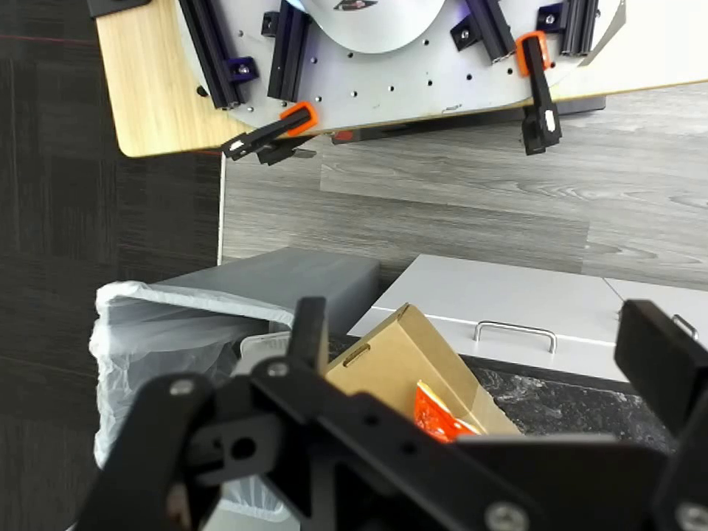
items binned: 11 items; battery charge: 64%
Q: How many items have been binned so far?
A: 11 items
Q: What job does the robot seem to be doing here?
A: It seems to be handling trash near a bin, though the exact step isn't clear.
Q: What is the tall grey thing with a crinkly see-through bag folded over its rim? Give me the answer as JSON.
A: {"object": "trash bin"}
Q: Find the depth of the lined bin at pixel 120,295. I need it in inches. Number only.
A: 36.2
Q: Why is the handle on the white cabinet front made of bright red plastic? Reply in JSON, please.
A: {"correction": "The handle is not red plastic; it is silver and looks like metal."}
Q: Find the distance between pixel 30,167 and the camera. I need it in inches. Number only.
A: 70.7
